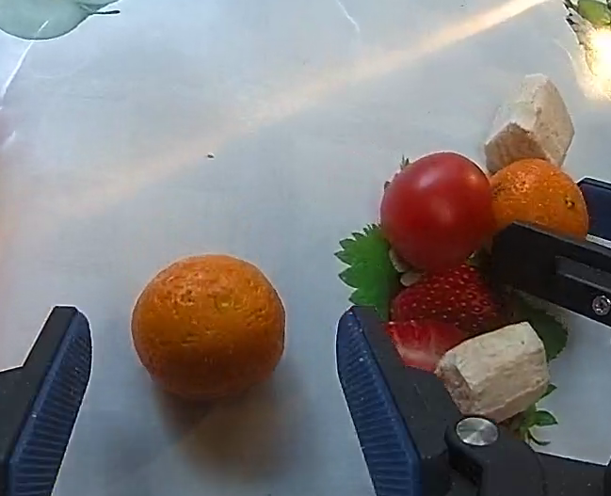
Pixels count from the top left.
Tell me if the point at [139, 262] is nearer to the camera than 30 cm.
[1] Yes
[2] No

[1] Yes

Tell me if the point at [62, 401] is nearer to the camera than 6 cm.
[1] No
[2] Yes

[1] No

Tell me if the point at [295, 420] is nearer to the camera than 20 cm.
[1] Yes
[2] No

[1] Yes

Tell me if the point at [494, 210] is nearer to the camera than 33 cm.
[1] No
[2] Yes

[2] Yes

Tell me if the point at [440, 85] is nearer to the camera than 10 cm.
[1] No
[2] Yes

[1] No

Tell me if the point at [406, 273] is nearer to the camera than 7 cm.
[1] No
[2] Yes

[1] No

